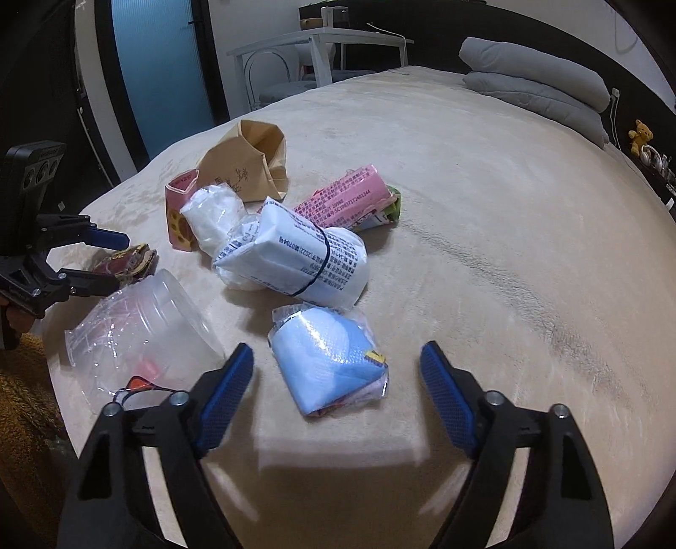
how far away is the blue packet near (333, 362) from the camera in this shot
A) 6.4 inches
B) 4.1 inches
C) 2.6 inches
B
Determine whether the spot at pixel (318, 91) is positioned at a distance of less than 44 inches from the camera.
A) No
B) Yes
B
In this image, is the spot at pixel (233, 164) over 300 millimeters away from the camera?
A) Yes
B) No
B
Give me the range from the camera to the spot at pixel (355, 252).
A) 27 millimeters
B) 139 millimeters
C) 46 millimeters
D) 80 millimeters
B
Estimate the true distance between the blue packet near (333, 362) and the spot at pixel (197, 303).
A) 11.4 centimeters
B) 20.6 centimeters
A
